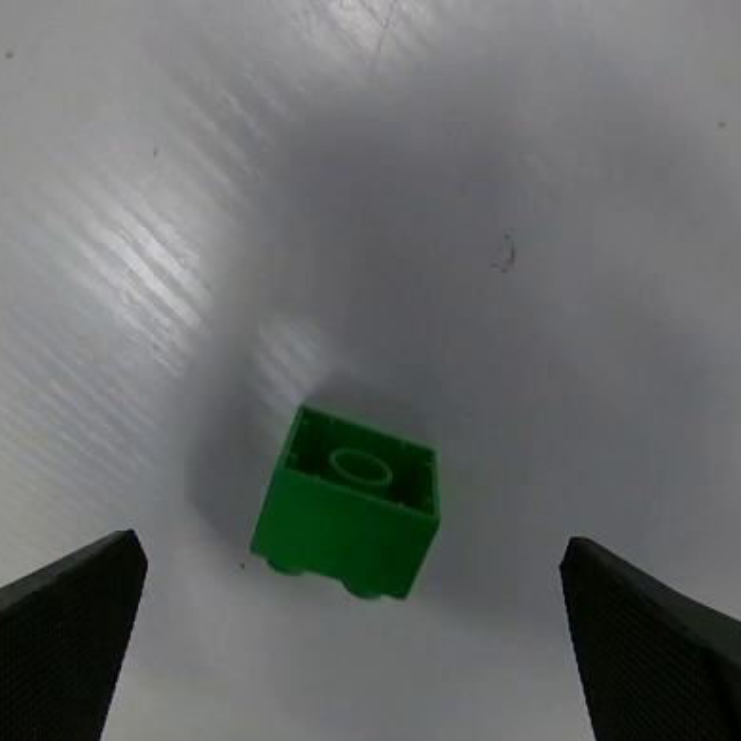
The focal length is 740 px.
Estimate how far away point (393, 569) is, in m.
0.138
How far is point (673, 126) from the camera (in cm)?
13.1
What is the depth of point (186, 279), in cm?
14.7
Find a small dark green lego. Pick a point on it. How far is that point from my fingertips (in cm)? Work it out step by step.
Where the fingertips would meet: pixel (348, 548), depth ≈ 14.9 cm
Small dark green lego: pixel (349, 516), depth ≈ 13.4 cm
Ahead = object depth − fingertip depth = 13.4 − 14.9 = -1.5 cm
Right of the fingertips ≈ 0.1 cm
Down from the fingertips ≈ -0.7 cm
Total distance = √(ahead² + right² + down²) = √((-1.5)² + 0.1² + (-0.7)²) = 1.7 cm
